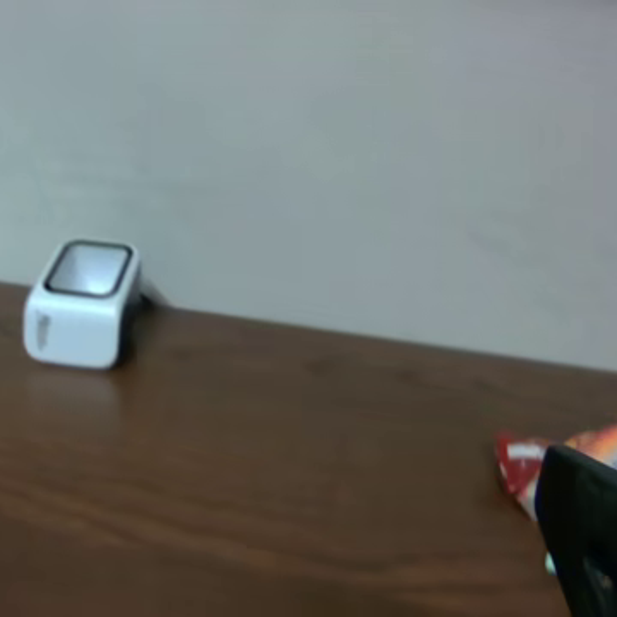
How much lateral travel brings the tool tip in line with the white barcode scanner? left: 146 mm
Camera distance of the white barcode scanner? roughly 508 mm
